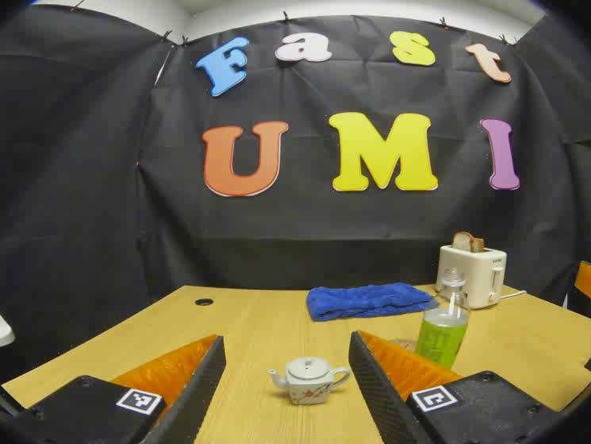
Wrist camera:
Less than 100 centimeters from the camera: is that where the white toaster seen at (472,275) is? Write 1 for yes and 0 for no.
1
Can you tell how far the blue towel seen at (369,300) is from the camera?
55.5 centimeters
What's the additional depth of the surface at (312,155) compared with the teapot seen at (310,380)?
51.3 centimeters
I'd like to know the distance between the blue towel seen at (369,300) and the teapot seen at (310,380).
36.0 centimeters
